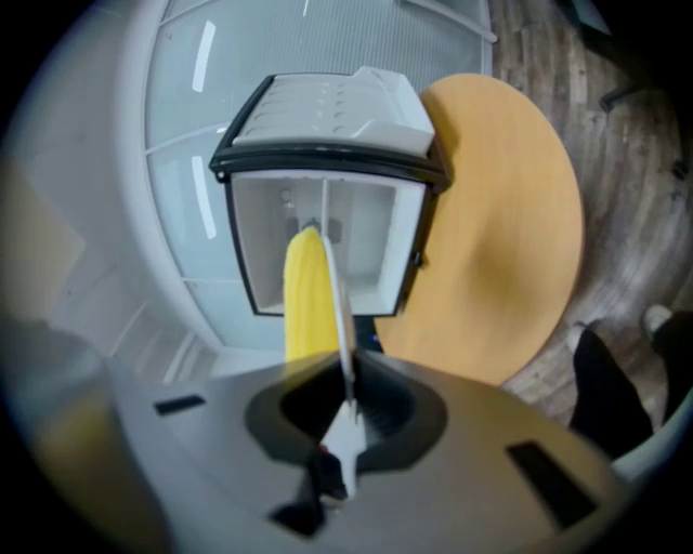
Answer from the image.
Query: Could you estimate how far point (262,231) is from the camera?
Result: 426 mm
Query: Does this frame include the corn? Answer yes or no.
Result: yes
Query: Given point (457,238) and point (255,337), return the one farther from the camera.
Result: point (255,337)
